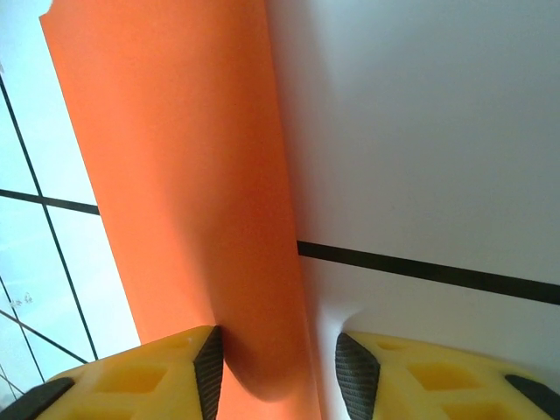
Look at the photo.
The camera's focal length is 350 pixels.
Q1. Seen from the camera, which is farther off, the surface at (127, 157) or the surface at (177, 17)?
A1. the surface at (127, 157)

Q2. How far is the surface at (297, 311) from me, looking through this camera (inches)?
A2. ~3.4 in

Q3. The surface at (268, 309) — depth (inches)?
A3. ~3.4 in

